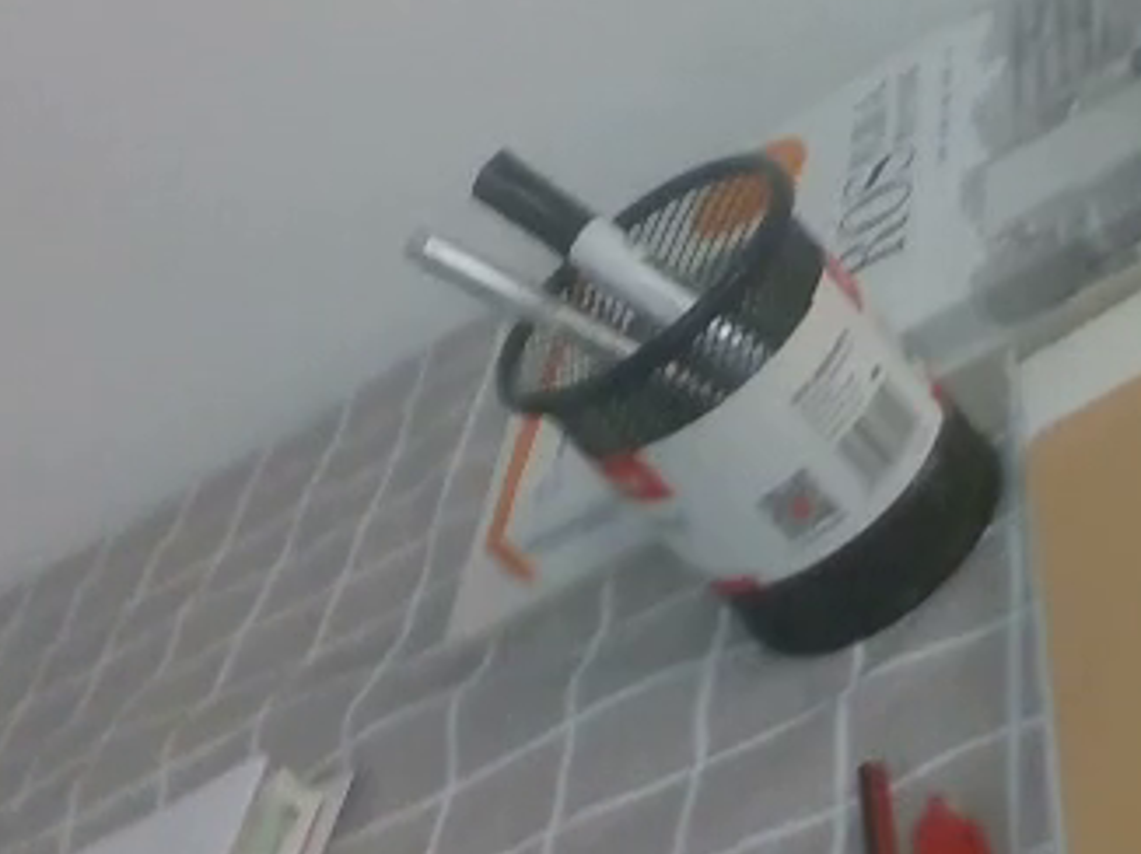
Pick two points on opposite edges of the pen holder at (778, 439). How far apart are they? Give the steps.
Real size ≈ 7.4 cm
Edge pixels: (651, 526), (864, 313)
Apparent size = √((864 - 651)² + (526 - 313)²) = 301 px
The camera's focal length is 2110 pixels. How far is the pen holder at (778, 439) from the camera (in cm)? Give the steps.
Distance from the camera = focal length × real size / apparent size = 2110 × 7.4 / 301 = 51.9 cm
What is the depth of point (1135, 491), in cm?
45.2
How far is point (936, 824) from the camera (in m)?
0.442
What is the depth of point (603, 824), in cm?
53.5
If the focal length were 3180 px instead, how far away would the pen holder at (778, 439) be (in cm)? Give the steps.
Distance from the camera = focal length × real size / apparent size = 3180 × 7.4 / 301 = 78.2 cm
